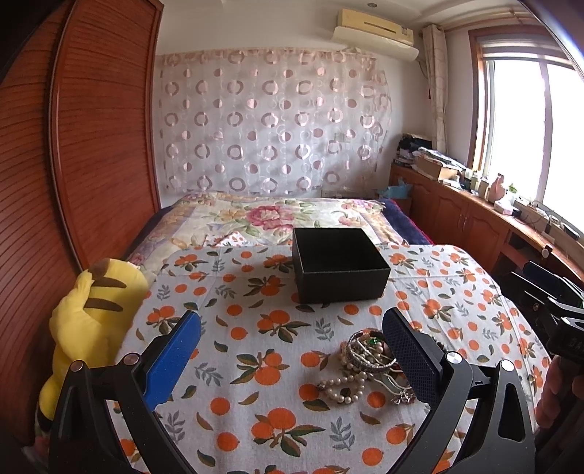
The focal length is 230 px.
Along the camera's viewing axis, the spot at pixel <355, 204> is 145.7 cm out.
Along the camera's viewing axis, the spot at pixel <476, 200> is 114.0 cm out.
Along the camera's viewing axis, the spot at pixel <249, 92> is 165.5 cm out.
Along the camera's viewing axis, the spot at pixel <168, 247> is 78.6 cm out.
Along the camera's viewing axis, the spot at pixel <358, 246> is 39.5 cm out.
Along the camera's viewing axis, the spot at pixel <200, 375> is 20.5 cm out.
